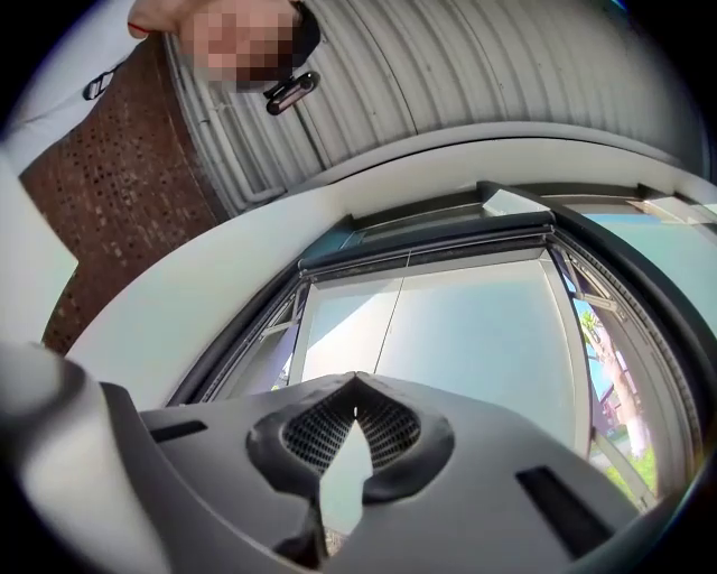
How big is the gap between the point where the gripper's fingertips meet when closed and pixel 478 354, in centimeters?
39.0

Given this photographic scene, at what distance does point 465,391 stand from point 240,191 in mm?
1936

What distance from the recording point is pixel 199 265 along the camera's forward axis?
355 mm

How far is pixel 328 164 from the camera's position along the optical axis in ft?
4.150

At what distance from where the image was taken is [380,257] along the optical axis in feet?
1.649

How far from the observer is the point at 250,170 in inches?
55.32

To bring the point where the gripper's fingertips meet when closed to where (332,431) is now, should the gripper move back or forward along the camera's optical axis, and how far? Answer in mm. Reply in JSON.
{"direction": "back", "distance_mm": 32}

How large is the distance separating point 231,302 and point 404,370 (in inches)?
20.61

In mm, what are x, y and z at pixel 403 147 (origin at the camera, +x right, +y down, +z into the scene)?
(311, -931, 907)

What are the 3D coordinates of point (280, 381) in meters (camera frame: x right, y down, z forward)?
(-0.254, 0.312, 0.498)

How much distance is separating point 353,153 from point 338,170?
26.0 centimetres

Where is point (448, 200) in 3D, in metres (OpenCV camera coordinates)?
(0.594, -0.571, 0.945)

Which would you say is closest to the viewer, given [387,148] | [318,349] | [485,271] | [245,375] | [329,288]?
[245,375]

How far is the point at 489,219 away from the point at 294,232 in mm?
726

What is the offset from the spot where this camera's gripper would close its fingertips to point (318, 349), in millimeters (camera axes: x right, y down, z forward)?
(-120, 150, 434)

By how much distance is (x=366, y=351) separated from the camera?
1.536ft

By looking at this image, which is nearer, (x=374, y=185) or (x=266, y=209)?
(x=266, y=209)

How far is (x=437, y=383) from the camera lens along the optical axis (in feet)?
1.137

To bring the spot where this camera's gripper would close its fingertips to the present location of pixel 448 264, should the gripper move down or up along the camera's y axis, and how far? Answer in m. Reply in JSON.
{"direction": "up", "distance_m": 0.125}

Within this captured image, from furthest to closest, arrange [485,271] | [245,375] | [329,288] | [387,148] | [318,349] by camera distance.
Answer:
[387,148] → [329,288] → [318,349] → [485,271] → [245,375]

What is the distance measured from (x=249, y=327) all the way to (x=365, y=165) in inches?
48.07

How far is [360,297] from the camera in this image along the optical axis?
1.896ft

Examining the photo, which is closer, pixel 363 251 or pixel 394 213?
pixel 363 251

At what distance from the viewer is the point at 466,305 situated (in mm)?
411

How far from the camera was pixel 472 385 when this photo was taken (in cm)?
31.0

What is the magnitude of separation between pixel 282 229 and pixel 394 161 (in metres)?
0.813

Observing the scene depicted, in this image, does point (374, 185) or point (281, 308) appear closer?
point (281, 308)
